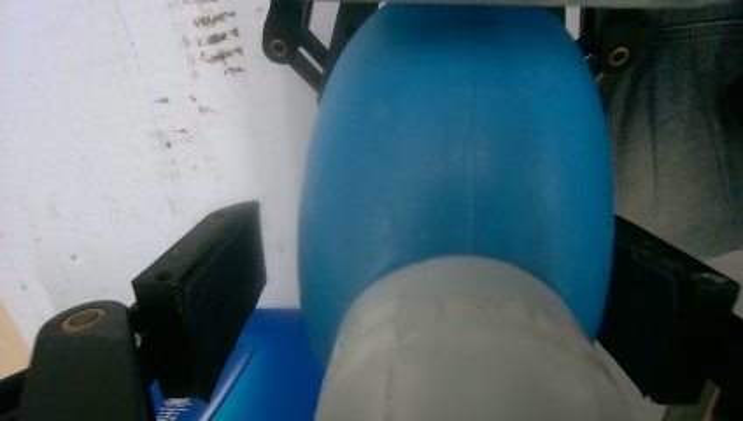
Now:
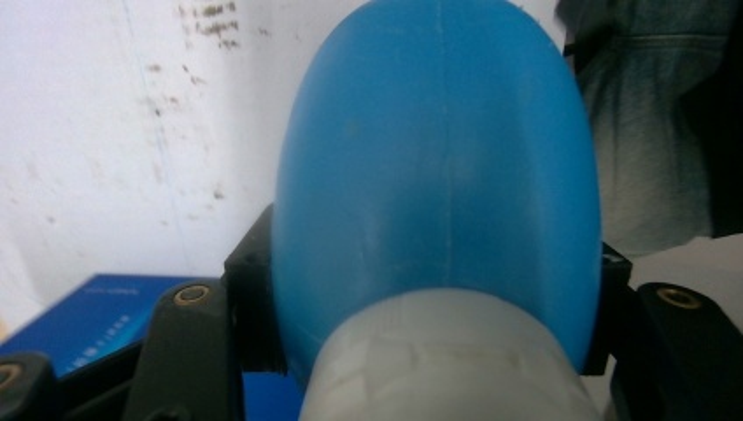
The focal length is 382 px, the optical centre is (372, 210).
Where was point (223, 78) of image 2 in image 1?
[231, 105]
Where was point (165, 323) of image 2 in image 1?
on the gripper
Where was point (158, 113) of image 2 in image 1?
[169, 144]
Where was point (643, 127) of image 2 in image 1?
[685, 123]
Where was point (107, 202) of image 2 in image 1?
[125, 237]
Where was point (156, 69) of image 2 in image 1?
[164, 101]
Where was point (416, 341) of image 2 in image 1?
moved
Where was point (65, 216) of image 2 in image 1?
[86, 252]
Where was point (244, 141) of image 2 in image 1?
[256, 168]
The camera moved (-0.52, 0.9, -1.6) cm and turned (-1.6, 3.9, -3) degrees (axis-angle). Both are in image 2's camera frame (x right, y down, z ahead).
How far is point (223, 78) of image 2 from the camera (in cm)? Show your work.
Match in image 1: (231, 105)
Lens distortion: small
Without the rotation = (231, 105) rotated by (1.6, -3.9, 3) degrees = (206, 82)
Disparity in x = 206 - 223 = -17 px
Pixels from centre = 206 - 372 = -166 px
Depth = (focal length * move right - pixels from centre * move ahead) / disparity = (382 * (-0.52) - (-166) * (-1.6)) / (-17) = (-198.64 - 265.6) / (-17) = -464.24 / (-17) = 27.3 cm
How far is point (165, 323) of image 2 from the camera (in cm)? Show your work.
Match in image 1: it moves with the camera, so can't triangulate
Depth by eye ~ 6.5 cm
